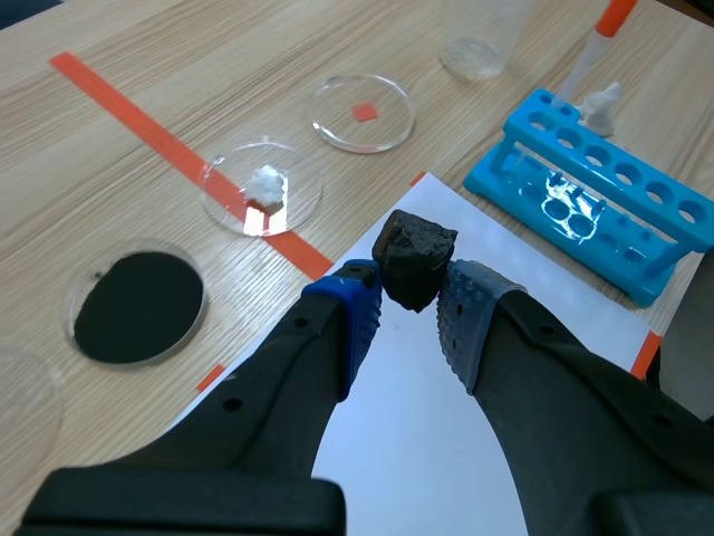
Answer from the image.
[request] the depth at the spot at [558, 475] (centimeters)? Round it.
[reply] It's roughly 9cm from the lens.
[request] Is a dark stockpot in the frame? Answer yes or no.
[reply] no
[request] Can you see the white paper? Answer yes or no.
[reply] yes
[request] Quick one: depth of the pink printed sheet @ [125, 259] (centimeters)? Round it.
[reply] I can't answer that: there isn't a pink printed sheet in the photo.
